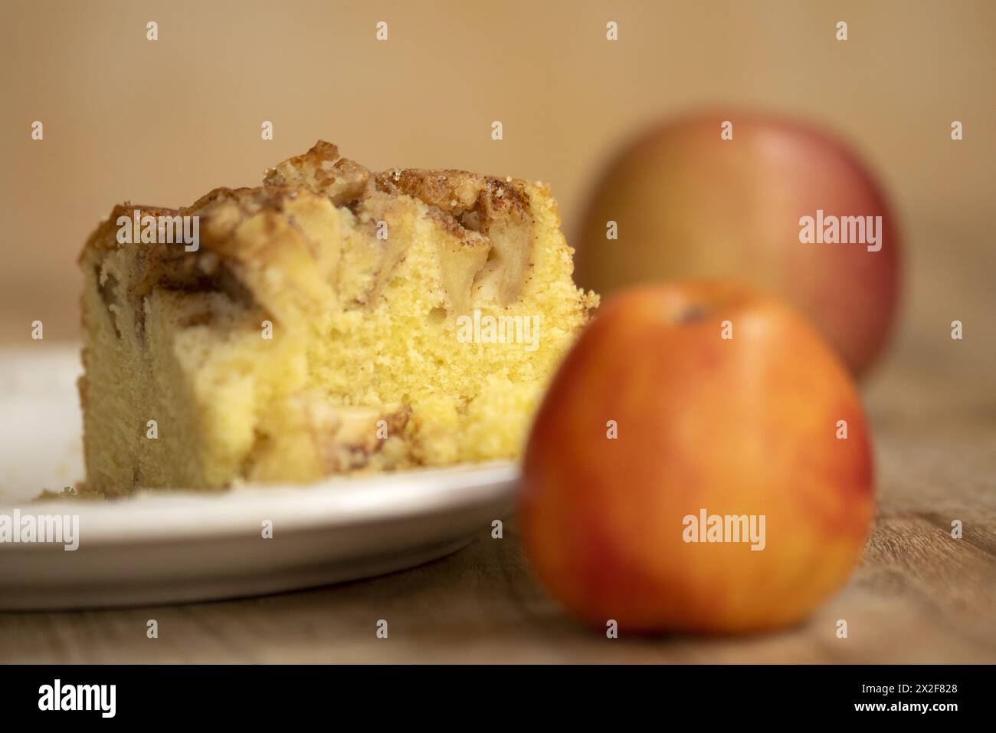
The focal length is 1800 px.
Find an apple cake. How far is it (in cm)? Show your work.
Location: (322, 325)
Edges: (86, 369), (593, 294)
Span in pixels = sqrt((593 - 86)^2 + (369 - 294)^2) = 513 px
Real span ≈ 9.3 cm
Depth = focal length * real span / span in pixels = 1800 * 9.3 / 513 = 32.6 cm
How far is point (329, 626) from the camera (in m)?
0.283
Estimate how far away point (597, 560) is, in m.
0.263
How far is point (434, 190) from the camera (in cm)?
33.5
